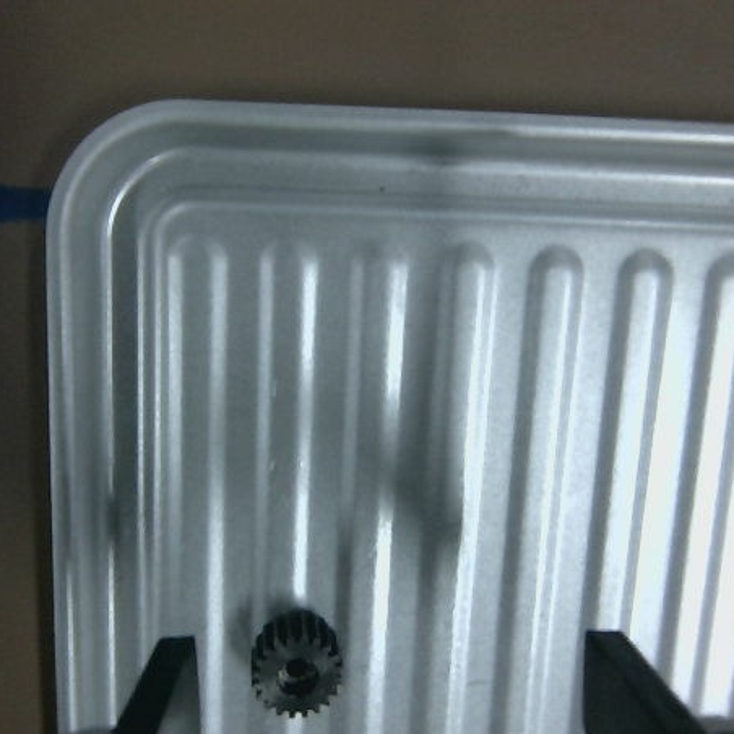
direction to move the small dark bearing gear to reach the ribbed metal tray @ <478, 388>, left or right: right
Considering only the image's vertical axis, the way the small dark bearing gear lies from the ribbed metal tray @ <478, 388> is down.
